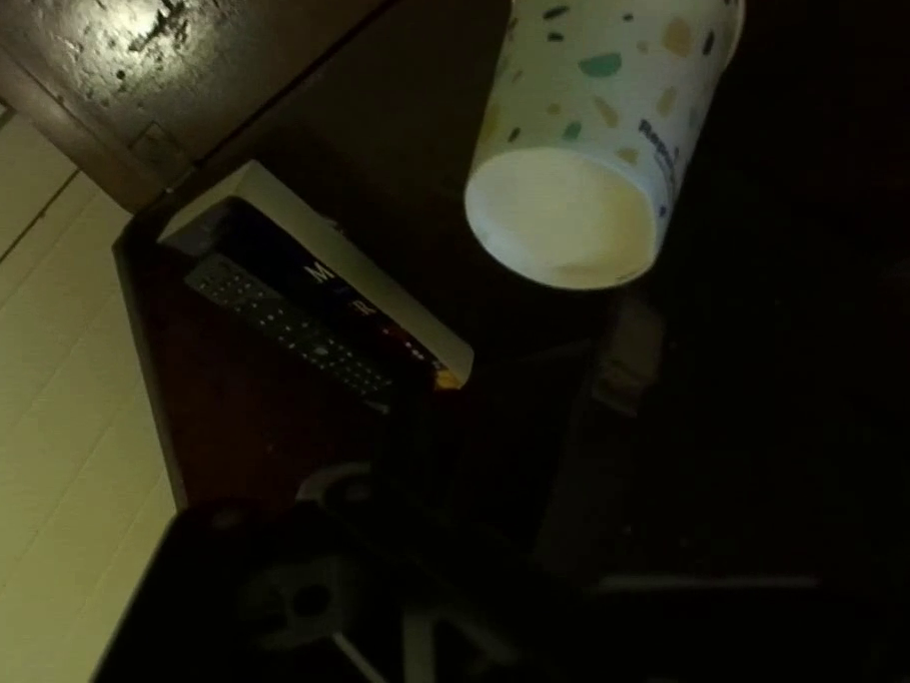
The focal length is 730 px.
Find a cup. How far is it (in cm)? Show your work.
Pixel: (622, 33)
Opposite edges: (492, 89), (698, 136)
Size in the image = sqrt((698 - 492)**2 + (136 - 89)**2) = 211 px
True size ~ 6.6 cm
Depth = focal length * true size / size in the image = 730 * 6.6 / 211 = 22.8 cm
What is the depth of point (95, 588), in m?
0.85
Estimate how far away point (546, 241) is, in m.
0.23
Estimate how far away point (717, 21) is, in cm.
24.2
